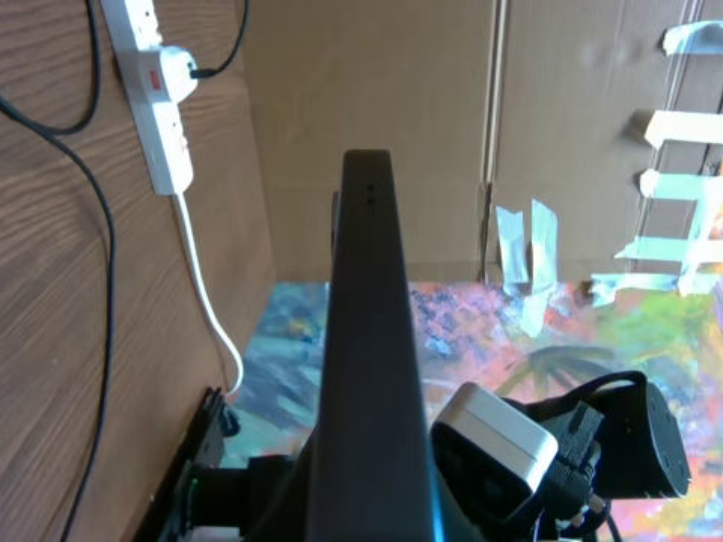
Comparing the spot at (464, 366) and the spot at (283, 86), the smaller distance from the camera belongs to the spot at (283, 86).
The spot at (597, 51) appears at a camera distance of 81.6 cm.
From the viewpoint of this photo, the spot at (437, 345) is 116.0 cm away.
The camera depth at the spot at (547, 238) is 99.6 cm.
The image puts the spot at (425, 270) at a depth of 105.7 cm.
